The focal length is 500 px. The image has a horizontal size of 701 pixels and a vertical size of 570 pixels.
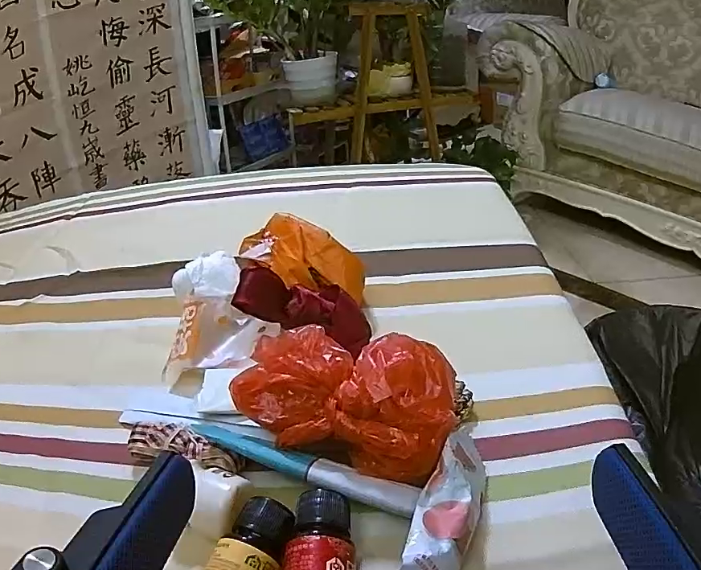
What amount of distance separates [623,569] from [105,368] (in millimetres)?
270

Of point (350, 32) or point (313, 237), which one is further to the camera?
point (350, 32)

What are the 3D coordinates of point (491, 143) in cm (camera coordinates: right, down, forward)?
(45.9, -47.5, 154.1)

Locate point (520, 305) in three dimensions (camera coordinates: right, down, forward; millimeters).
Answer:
(97, 11, 270)

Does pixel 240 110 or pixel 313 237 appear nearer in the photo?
pixel 313 237

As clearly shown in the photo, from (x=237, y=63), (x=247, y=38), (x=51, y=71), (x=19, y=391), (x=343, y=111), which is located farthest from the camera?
(x=247, y=38)

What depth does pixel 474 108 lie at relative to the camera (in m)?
2.772

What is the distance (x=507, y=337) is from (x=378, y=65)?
4.023 ft

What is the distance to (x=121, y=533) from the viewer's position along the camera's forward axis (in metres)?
0.076

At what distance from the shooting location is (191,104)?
3.604 ft

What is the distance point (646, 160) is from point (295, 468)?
1541 millimetres

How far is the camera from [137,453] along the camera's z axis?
0.191m

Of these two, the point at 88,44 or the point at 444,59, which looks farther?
the point at 444,59

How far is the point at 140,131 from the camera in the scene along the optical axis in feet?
3.385

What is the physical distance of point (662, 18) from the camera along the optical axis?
1.544 metres

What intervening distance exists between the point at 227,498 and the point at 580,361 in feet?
0.583

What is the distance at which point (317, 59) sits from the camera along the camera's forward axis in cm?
122.0

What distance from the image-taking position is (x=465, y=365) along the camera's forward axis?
23.4cm

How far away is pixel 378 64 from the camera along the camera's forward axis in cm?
129.1

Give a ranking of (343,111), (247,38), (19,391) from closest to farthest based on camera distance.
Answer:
(19,391) → (343,111) → (247,38)

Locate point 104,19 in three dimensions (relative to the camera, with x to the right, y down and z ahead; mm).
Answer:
(-537, -574, 853)

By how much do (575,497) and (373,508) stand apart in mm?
79

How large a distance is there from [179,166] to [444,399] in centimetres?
112.8
